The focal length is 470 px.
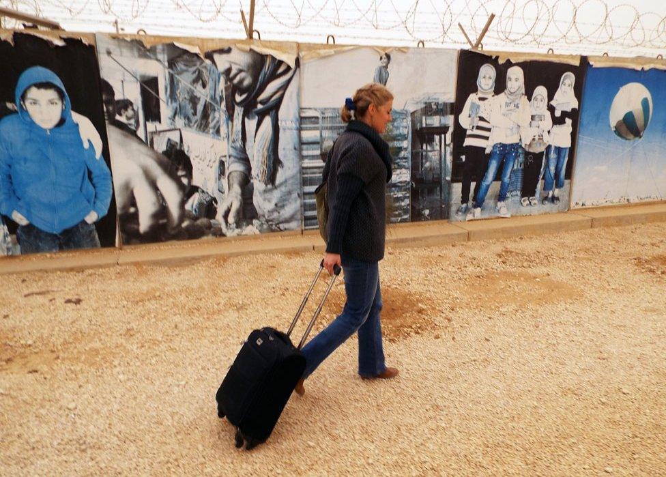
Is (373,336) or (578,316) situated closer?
(373,336)

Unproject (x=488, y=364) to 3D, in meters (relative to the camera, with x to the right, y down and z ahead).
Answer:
(1.13, 0.91, 3.38)

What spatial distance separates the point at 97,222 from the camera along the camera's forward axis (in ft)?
18.4

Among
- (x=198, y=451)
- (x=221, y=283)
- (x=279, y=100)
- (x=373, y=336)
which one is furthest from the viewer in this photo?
(x=279, y=100)

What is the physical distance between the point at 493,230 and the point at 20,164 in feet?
20.0

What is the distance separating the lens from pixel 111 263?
533 cm

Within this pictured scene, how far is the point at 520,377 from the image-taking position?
10.5ft

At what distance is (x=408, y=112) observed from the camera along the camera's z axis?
6.50 meters

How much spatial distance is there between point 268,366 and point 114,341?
1.92 m

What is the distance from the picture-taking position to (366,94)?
2.61m

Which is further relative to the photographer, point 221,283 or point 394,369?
point 221,283

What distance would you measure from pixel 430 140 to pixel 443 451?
4.98 meters

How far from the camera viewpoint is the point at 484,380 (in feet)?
10.4

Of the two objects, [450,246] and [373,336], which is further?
[450,246]

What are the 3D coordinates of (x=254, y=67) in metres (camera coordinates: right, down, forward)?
(-0.98, -2.11, 5.77)

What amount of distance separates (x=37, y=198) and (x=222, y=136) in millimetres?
2222

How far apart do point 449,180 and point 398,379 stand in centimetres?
438

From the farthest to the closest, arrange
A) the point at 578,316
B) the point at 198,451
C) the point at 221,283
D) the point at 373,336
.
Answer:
the point at 221,283, the point at 578,316, the point at 373,336, the point at 198,451

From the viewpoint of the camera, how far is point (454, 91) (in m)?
6.68

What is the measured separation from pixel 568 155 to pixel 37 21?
7.62 metres

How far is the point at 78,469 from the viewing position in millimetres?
2350

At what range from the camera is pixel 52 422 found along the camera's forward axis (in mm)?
2709

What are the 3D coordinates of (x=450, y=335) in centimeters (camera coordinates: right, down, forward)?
(97, 80, 384)
